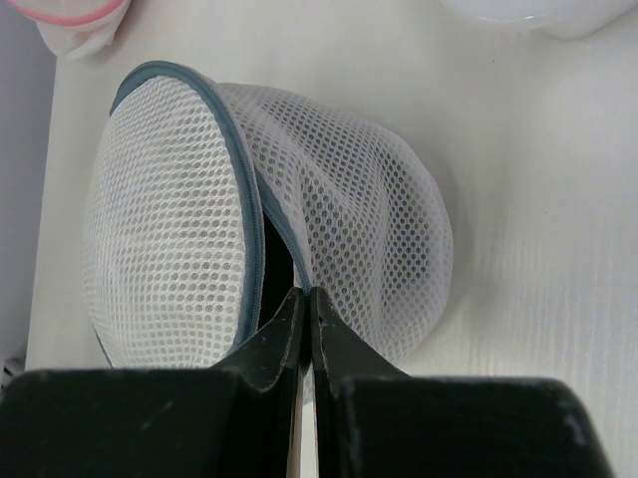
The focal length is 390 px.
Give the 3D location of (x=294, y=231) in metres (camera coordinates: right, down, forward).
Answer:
(-0.008, -0.004, 0.136)

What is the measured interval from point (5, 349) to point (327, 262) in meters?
0.742

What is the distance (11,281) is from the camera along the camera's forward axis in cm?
63.7

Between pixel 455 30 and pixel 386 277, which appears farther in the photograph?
pixel 455 30

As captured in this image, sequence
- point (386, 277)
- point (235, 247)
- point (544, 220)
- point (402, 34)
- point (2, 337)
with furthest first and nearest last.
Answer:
point (2, 337)
point (402, 34)
point (544, 220)
point (386, 277)
point (235, 247)

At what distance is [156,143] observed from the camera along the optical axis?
6.23 inches

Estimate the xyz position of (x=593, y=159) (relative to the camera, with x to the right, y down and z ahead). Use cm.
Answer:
(13.9, -4.2, 19.6)

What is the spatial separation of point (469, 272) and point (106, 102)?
19.03 inches

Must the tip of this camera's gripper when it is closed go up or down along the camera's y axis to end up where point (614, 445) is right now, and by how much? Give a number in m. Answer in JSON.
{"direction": "down", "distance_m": 0.077}

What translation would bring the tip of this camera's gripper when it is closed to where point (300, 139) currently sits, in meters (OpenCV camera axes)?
(-0.004, -0.063, 0.016)

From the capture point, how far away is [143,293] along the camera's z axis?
0.153m

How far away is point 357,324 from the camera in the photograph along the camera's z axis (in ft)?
0.516

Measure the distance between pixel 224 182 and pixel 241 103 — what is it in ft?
0.139

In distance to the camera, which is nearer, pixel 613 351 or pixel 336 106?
pixel 613 351

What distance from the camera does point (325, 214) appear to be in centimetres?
14.9

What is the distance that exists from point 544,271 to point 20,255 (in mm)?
753

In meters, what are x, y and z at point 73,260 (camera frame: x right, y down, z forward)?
(-0.328, 0.024, 0.516)

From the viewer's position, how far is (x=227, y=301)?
132 mm

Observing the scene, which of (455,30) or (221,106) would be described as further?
(455,30)

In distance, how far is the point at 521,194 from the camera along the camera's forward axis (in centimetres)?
21.4

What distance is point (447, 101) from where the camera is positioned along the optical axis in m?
0.241

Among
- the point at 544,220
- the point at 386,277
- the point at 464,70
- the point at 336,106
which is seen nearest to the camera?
the point at 386,277

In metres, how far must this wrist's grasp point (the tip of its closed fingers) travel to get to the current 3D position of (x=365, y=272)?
0.026

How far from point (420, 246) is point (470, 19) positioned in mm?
97

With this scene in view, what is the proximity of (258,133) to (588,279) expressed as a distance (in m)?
0.176

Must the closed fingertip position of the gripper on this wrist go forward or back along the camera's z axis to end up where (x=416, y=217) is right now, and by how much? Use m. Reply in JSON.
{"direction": "forward", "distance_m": 0.042}

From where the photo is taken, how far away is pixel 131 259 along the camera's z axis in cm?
15.8
